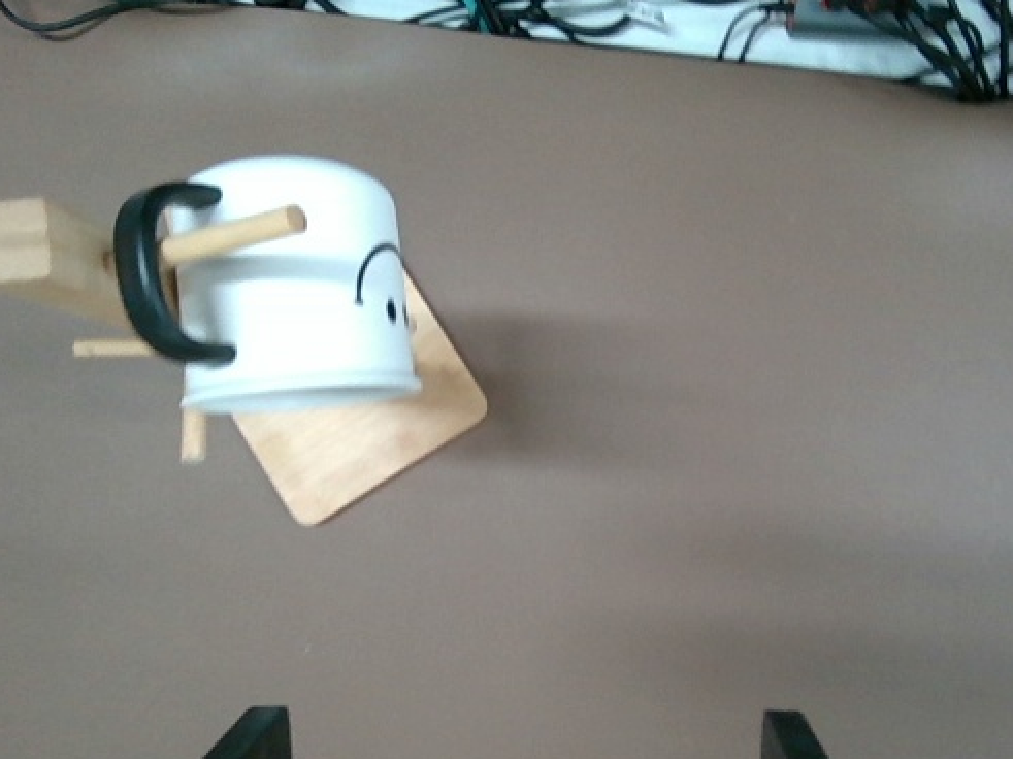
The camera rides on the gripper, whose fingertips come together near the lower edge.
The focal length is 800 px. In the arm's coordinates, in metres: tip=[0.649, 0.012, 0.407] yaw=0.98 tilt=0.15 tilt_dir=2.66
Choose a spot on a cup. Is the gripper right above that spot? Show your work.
Cup: pixel (291, 287)
Going straight down, the gripper lands at: (573, 572)
Offset right in the image: about -0.093 m
Offset up in the image: about 0.131 m
Image right, in the arm's axes = (cos(yaw), sin(yaw)) = (cos(0.98), sin(0.98)) = (0.557, 0.830)
Image up, in the arm's axes = (-sin(yaw), cos(yaw)) = (-0.830, 0.557)
Move = offset right * image right + offset up * image up = -0.093 * (0.557, 0.830) + 0.131 * (-0.830, 0.557) = (-0.161, -0.004) m
Target = tip + move = (0.649, 0.012) + (-0.161, -0.004) = (0.488, 0.008) m
Distance to move = sqrt((-0.161)^2 + (-0.004)^2) = 0.161 m
Lined up (within 0.02 m)? 0.161 >= 0.02, so no
